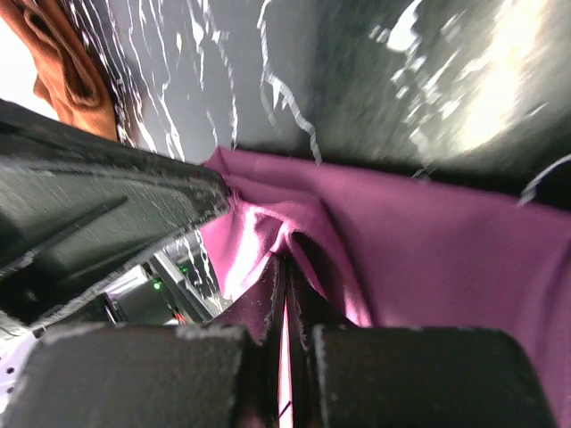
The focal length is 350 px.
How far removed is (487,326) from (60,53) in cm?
34.1

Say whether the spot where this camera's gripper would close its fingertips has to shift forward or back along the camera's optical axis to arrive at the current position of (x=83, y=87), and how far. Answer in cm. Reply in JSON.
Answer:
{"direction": "forward", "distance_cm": 13.2}

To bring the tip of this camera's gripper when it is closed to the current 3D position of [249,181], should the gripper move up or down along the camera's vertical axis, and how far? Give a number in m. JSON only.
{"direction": "up", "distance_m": 0.034}

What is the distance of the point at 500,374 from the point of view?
3.1 cm

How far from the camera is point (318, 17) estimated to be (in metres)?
0.091

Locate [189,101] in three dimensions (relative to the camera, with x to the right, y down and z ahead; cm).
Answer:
(-5.0, -5.9, 17.6)

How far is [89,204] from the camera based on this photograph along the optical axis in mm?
113

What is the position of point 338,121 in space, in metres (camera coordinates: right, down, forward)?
(0.014, -0.028, 0.102)

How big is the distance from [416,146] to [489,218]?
0.079 ft

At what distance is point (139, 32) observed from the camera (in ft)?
0.619

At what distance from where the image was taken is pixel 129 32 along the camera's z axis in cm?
20.0

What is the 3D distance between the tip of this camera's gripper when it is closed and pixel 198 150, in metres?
0.088

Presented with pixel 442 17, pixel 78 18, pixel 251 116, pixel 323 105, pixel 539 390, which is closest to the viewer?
pixel 539 390

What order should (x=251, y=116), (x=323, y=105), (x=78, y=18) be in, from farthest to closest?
(x=78, y=18)
(x=251, y=116)
(x=323, y=105)

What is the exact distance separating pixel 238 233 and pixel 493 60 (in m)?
0.108

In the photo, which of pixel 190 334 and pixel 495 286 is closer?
pixel 190 334

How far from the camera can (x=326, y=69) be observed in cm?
9.7

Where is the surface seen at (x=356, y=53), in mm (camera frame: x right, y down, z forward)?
(17, -41, 87)

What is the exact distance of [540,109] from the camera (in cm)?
6.2

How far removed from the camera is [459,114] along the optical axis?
0.074 meters

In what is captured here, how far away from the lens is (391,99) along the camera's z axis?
8.5cm

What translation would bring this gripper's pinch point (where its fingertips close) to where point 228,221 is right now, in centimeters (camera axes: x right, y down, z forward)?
(-2.5, -1.8, 0.4)

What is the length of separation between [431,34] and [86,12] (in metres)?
0.273

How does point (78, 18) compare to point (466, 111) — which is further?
point (78, 18)

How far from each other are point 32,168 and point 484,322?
127 mm

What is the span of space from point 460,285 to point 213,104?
0.413 ft
